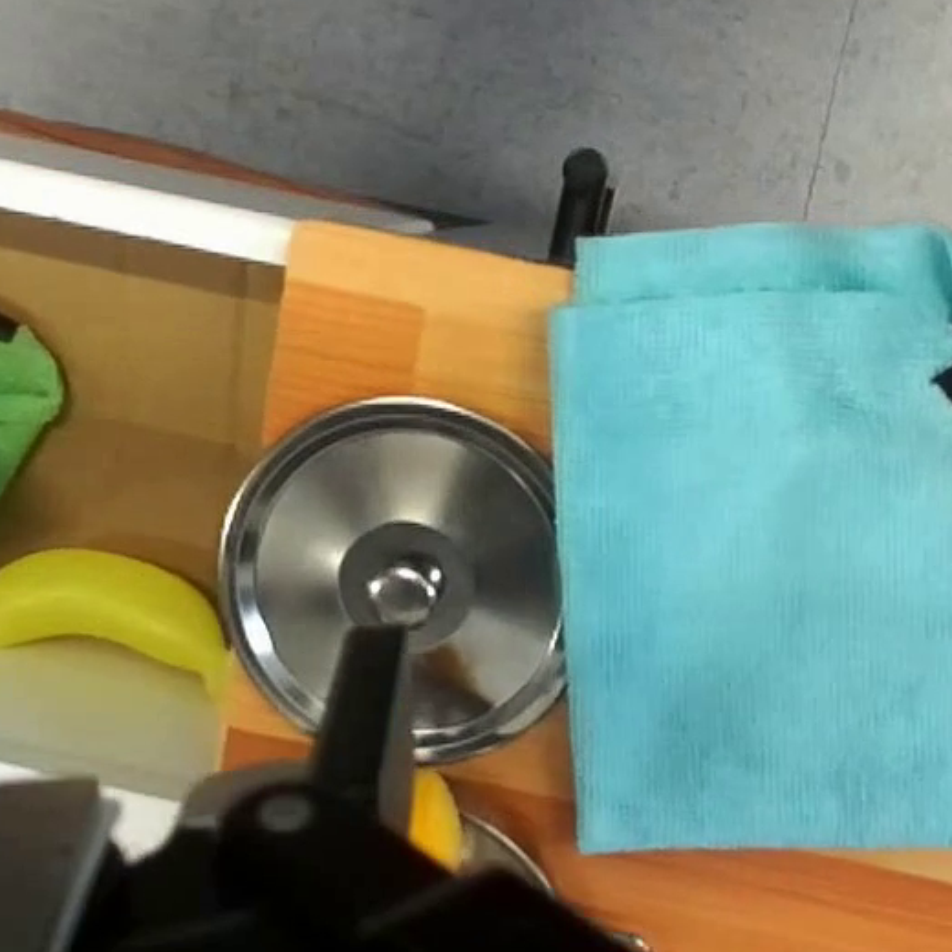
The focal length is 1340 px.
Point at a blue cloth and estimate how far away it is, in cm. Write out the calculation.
Location: (848, 594)
Opposite edges: (871, 228), (878, 848)
Size in the image = sqrt((878 - 871)**2 + (848 - 228)**2) = 620 px
True size ~ 16.0 cm
Distance from the camera = focal length * true size / size in the image = 1340 * 16.0 / 620 = 34.6 cm
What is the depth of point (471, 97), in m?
0.932
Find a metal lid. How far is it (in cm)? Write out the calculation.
Location: (398, 504)
Opposite edges: (220, 595), (558, 570)
Size in the image = sqrt((558 - 220)**2 + (595 - 570)**2) = 339 px
True size ~ 9.1 cm
Distance from the camera = focal length * true size / size in the image = 1340 * 9.1 / 339 = 36.0 cm
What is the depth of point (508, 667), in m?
0.359
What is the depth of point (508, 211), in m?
0.947
